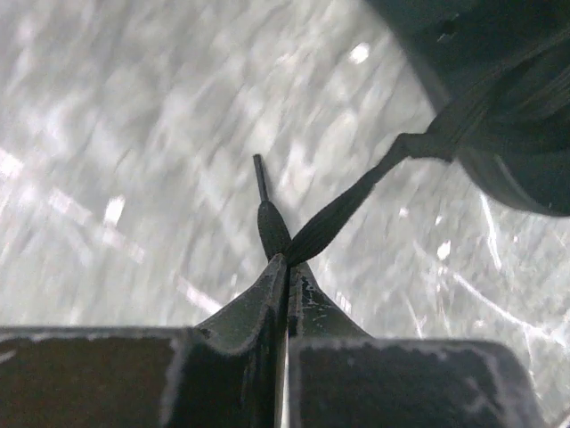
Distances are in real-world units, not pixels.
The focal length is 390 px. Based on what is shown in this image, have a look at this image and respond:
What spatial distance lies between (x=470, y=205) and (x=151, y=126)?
0.140 meters

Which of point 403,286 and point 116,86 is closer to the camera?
point 116,86

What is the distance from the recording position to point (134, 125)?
14.4 centimetres

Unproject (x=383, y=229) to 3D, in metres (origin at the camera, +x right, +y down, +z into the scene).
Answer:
(0.044, 0.007, 0.168)

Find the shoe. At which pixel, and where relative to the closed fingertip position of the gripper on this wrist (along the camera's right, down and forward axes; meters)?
(554, 107), offset (0.091, -0.055, -0.022)

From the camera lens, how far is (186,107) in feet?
0.477

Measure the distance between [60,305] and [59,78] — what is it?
0.282 ft

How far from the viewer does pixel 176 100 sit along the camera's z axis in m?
0.144

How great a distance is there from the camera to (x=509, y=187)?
0.148 metres

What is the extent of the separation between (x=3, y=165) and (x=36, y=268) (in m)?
0.040

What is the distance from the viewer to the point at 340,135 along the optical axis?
0.510ft

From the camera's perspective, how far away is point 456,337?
7.35 inches

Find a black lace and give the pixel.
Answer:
[337, 213]

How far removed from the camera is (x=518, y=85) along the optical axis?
0.129 m

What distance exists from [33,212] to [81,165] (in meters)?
0.025

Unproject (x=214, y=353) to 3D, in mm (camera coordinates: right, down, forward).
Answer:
(-7, 14, 40)

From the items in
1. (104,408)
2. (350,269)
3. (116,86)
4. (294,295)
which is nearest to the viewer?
(104,408)

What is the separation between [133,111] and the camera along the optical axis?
14.3 cm

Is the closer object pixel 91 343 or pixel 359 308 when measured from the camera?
pixel 91 343
